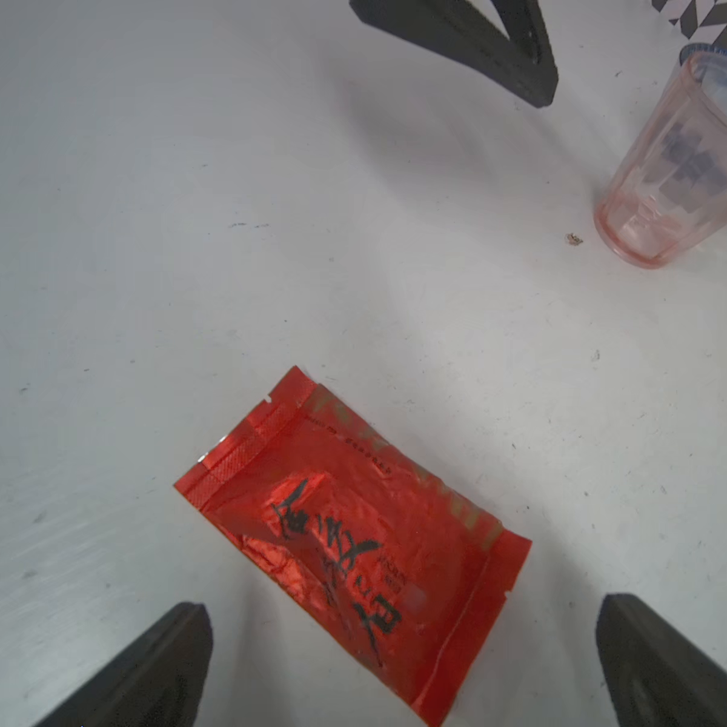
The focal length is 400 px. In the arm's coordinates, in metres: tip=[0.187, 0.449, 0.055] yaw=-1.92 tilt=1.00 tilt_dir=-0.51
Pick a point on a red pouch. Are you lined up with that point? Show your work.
Red pouch: pixel (398, 564)
Where the gripper would land if lowered straight down: (350, 612)
Offset right in the picture ≈ 0.015 m
Offset up in the picture ≈ 0.013 m
Picture right, in the arm's axes = (cos(yaw), sin(yaw)) = (cos(-1.92), sin(-1.92)) = (-0.342, -0.940)
Picture up, in the arm's axes = (-sin(yaw), cos(yaw)) = (0.940, -0.342)
Move = offset right · picture right + offset up · picture up = 0.015 · (-0.342, -0.940) + 0.013 · (0.940, -0.342) = (0.007, -0.019) m
Goal = tip + move = (0.187, 0.449) + (0.007, -0.019) = (0.194, 0.430) m
Distance to move = √(0.007² + (-0.019)²) = 0.02025 m
Lined up (within 0.02 m)? 0.02025 ≥ 0.02, so no
